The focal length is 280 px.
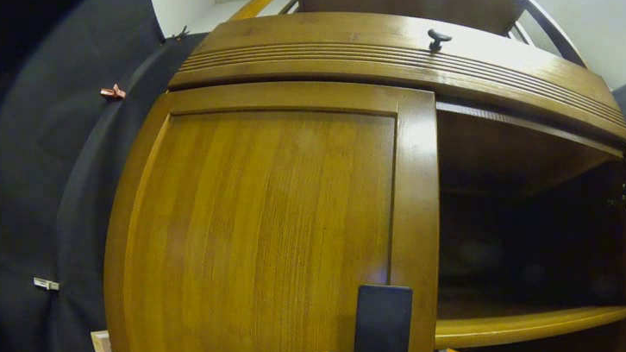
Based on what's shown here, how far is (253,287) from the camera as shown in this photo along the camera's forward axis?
175mm

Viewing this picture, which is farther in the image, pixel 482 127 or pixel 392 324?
pixel 482 127

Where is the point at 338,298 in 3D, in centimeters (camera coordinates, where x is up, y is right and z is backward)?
(-9.0, 1.4, -16.4)

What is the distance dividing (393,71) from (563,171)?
0.283 meters

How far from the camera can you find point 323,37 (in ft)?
0.872

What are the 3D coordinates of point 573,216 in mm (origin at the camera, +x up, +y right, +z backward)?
(-50, 381, -269)

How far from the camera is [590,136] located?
0.614 feet

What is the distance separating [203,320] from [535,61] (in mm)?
451

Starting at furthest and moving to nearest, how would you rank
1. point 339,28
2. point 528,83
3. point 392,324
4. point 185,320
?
point 339,28 > point 528,83 > point 185,320 > point 392,324

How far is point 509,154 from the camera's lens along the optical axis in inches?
10.55

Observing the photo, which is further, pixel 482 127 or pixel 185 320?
pixel 482 127

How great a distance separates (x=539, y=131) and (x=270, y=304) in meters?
0.297

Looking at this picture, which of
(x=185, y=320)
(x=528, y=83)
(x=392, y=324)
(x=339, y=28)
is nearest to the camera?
(x=392, y=324)

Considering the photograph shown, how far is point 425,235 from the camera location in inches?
6.65

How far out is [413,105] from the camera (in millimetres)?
210

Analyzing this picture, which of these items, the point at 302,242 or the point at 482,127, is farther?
the point at 482,127

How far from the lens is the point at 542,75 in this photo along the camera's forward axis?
216 mm

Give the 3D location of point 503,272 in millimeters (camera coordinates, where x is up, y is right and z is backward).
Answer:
(-212, 377, -424)

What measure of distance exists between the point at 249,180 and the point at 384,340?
155mm

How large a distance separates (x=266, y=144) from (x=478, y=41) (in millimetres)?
267

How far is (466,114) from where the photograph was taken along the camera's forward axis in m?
0.217

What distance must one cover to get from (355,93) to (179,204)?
0.573 feet

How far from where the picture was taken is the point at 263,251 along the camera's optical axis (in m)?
0.184
